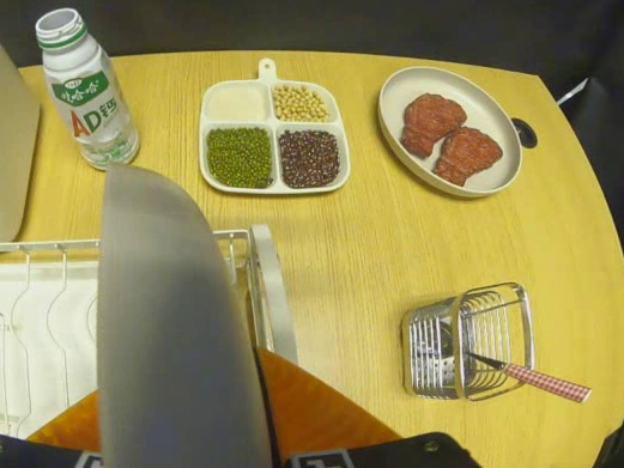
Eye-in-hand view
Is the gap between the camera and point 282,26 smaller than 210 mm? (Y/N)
N
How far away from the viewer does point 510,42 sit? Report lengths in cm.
51 cm
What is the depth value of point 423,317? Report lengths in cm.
33 cm
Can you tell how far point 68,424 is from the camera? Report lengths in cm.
8 cm
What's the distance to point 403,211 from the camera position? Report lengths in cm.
41 cm
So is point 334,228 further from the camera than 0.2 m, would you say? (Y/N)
Y
